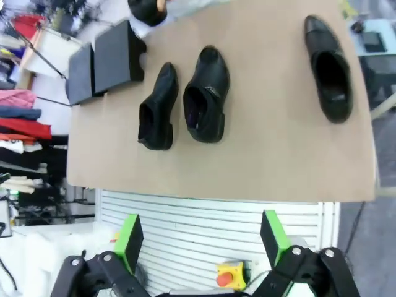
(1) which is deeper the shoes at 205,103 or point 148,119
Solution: Point 148,119, by depth.
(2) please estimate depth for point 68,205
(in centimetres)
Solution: Depth: 271.2 centimetres.
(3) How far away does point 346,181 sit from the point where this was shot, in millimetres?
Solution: 396 millimetres, roughly.
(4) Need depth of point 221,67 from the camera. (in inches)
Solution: Around 21.7 inches.
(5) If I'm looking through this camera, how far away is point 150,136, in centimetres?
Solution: It's roughly 57.5 centimetres from the lens.
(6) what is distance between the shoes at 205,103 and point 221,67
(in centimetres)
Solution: Around 11.9 centimetres.
